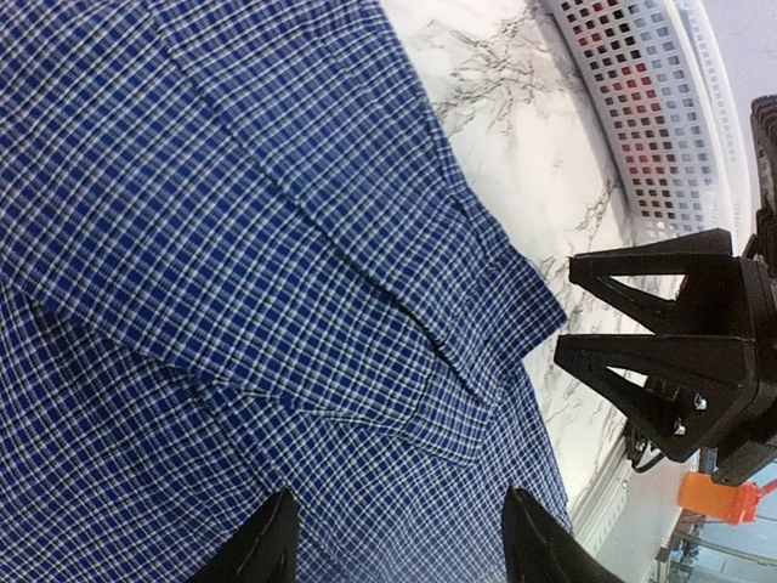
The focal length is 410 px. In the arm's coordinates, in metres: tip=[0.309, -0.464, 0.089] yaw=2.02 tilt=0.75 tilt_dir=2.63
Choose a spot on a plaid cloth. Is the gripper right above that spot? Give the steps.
Plaid cloth: pixel (262, 290)
Going straight down, the gripper lands at: (299, 441)
Offset right in the picture: about -0.011 m
Offset up in the picture: about 0.055 m
Picture right, in the arm's axes = (cos(yaw), sin(yaw)) = (cos(2.02), sin(2.02)) = (-0.434, 0.901)
Picture up, in the arm's axes = (-sin(yaw), cos(yaw)) = (-0.901, -0.434)
Move = offset right * picture right + offset up * picture up = -0.011 * (-0.434, 0.901) + 0.055 * (-0.901, -0.434) = (-0.045, -0.034) m
Target = tip + move = (0.309, -0.464) + (-0.045, -0.034) = (0.264, -0.498) m
Distance to move = sqrt((-0.045)^2 + (-0.034)^2) = 0.056 m
Lined up (within 0.02 m)? 0.056 >= 0.02, so no
